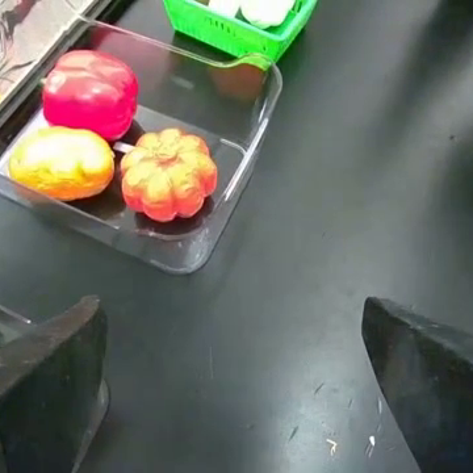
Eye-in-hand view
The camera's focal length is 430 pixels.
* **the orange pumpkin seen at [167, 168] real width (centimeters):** 8
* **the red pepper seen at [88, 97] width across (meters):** 0.08
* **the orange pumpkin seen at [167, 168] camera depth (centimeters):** 34
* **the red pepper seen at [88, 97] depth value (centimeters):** 37
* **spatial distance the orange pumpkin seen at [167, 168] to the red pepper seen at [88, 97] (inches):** 4
